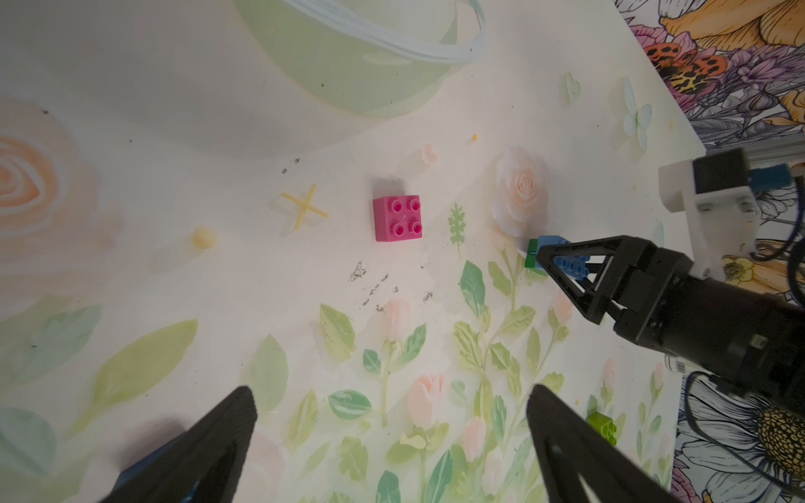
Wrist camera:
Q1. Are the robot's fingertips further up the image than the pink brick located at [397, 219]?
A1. No.

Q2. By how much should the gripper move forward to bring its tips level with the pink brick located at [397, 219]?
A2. 5.2 in.

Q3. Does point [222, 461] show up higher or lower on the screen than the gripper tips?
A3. Lower.

